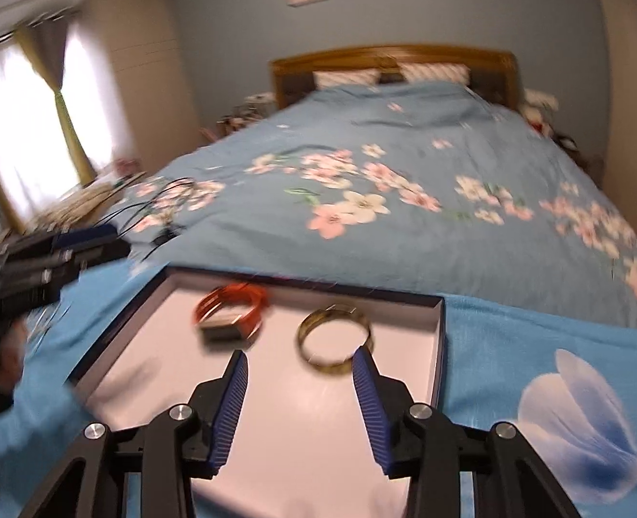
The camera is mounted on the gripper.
[INFO] range to the spot at pixel (463, 238) (millimeters): 442
[INFO] greater camera distance (the spot at pixel (58, 400), the spot at pixel (350, 495)): spot at pixel (58, 400)
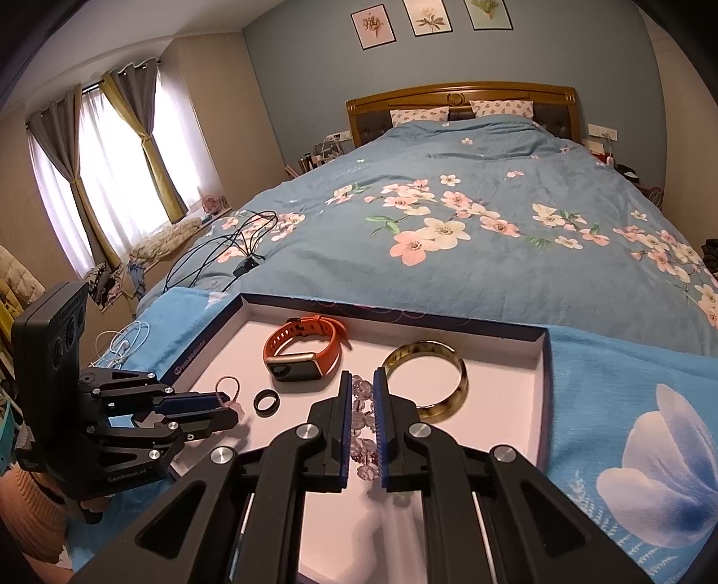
[INFO] range to the spot at pixel (256, 190) (millimeters): 2368
[INFO] greater camera distance (the spot at pixel (176, 177), the spot at pixel (475, 293)): spot at pixel (176, 177)
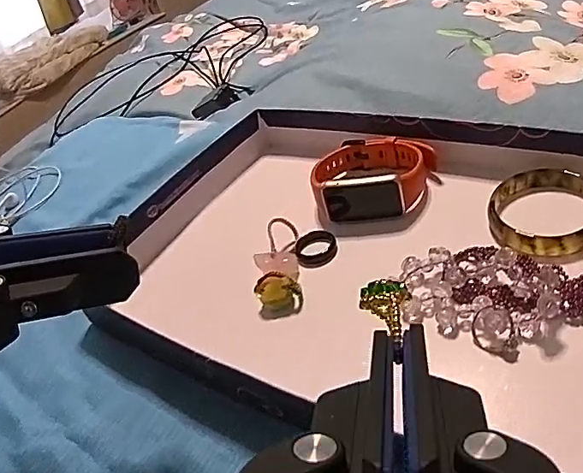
[INFO] range to the spot at pixel (291, 464) (millimeters): 78
[INFO] greater camera distance (the spot at pixel (286, 401), the spot at pixel (281, 150)): spot at pixel (281, 150)
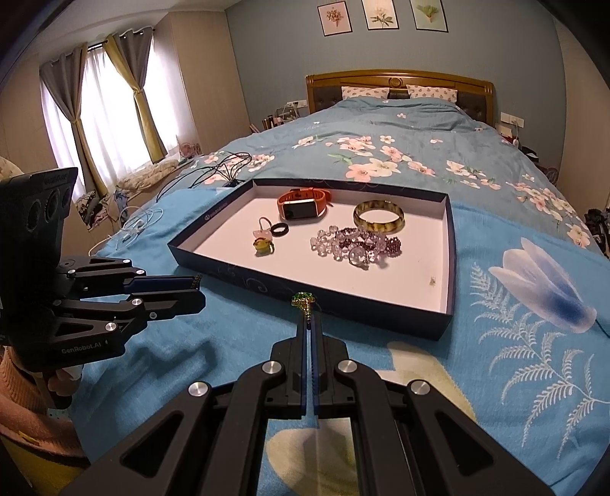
[INFO] range to the spot at pixel (352, 401) (millimeters): 67
[INFO] greater camera distance (the spot at pixel (246, 116), the spot at pixel (484, 248)): spot at pixel (246, 116)
